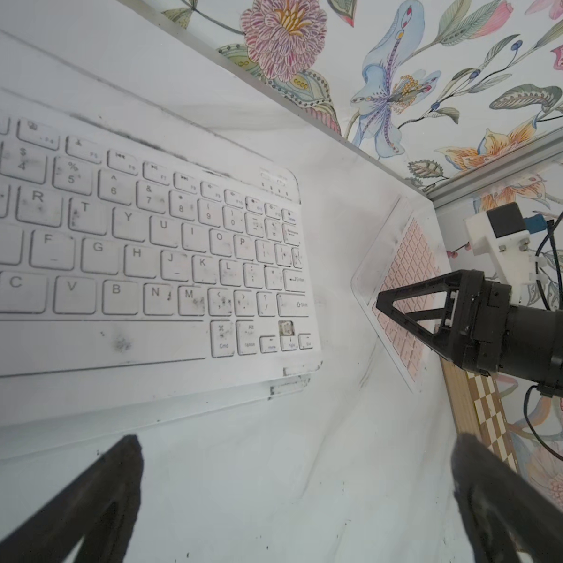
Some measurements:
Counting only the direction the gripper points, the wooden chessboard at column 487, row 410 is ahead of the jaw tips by 9.2 inches.
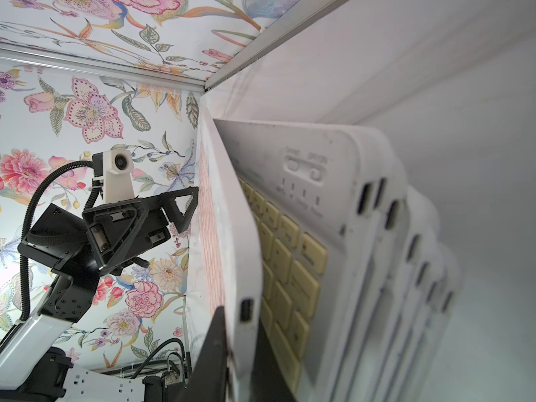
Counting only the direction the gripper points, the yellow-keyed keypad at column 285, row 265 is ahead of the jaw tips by 0.4 inches.
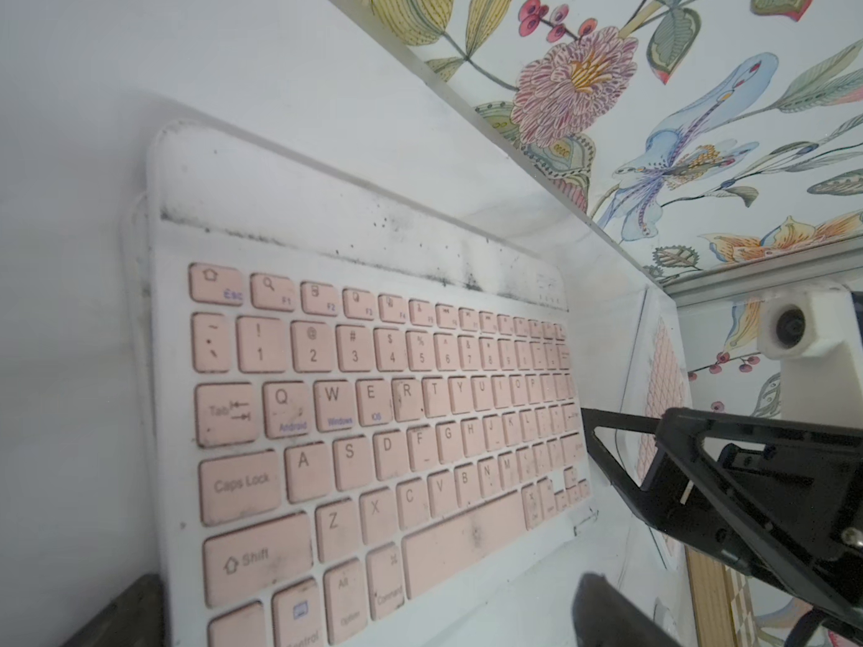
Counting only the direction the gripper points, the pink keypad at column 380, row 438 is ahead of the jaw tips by 2.1 inches.
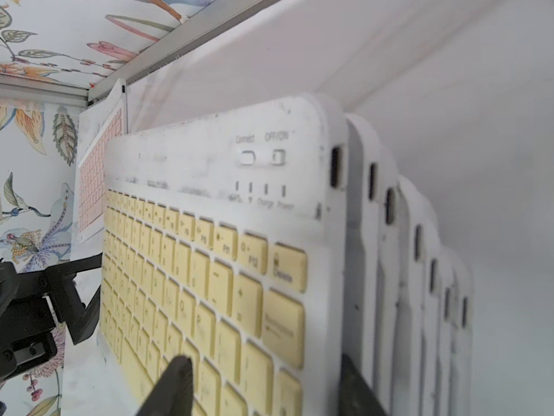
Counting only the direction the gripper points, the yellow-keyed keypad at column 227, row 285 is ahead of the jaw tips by 1.0 inches.
